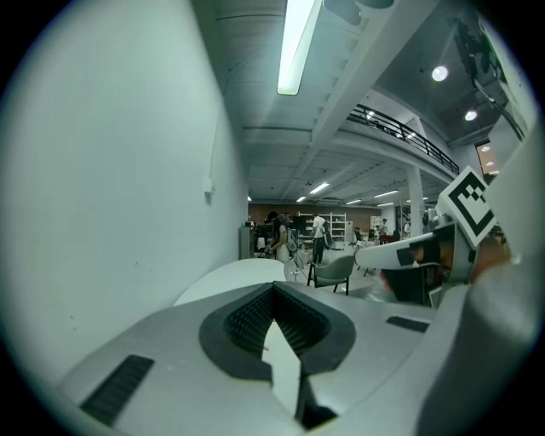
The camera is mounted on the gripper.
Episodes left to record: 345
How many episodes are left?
345 episodes
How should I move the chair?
Lift it by its frame.
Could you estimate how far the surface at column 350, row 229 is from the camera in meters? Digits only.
4.65
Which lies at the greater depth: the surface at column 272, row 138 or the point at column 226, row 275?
surface at column 272, row 138
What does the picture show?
A gripper's wide-angle view of a large indoor workspace with a white wall, a chair, people in the background and a black-and-white marker on the right.
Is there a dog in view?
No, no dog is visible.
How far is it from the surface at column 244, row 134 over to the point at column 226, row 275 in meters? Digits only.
1.98
